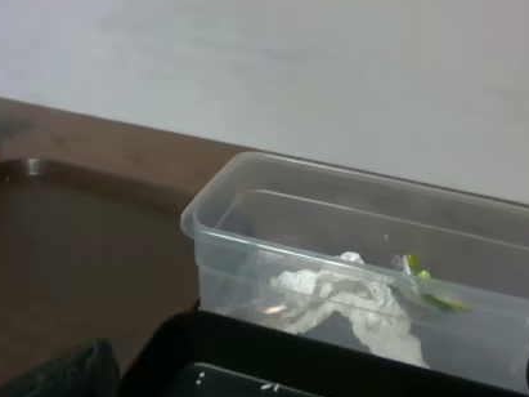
Estimate the distance from the fingertips to the black tray at pixel 216,361. Give it in inches. Digits only. 8.2
